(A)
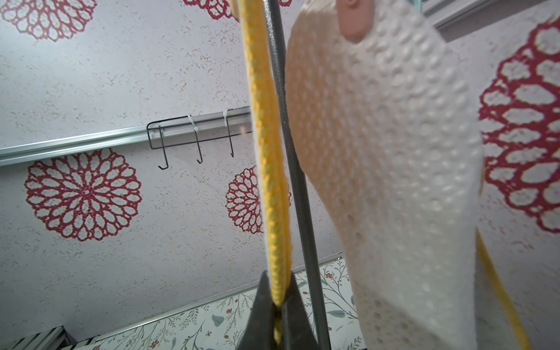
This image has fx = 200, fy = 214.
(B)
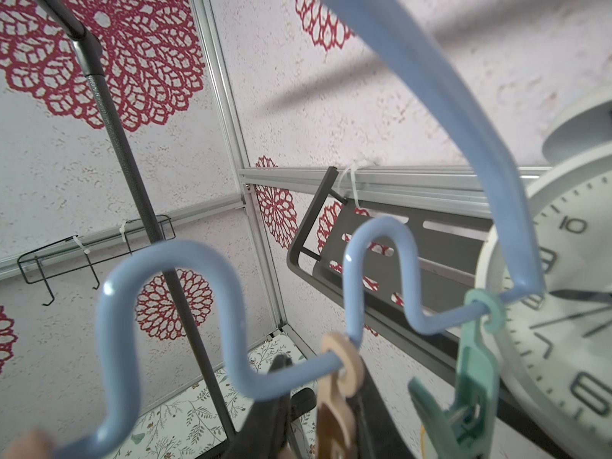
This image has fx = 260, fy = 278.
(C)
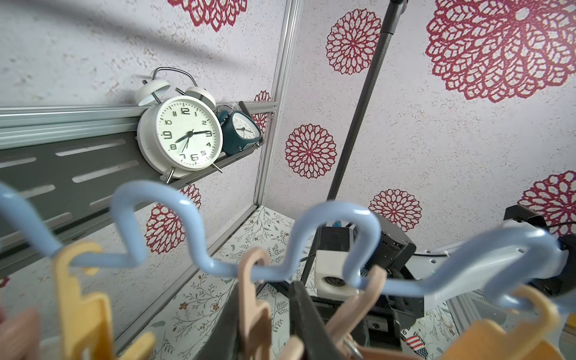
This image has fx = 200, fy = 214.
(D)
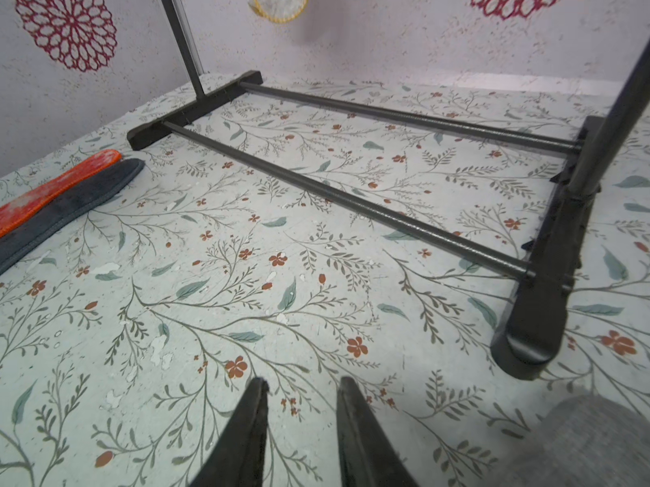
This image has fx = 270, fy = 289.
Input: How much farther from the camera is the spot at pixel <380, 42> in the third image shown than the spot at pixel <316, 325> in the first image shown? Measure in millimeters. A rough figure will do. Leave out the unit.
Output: 56
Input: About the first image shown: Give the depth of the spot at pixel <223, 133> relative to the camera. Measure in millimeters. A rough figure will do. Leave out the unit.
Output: 448
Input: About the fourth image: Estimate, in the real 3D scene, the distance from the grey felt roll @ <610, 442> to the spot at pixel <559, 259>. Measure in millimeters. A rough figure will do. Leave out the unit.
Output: 112
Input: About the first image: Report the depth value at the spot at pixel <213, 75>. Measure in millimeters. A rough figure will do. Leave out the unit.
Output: 445
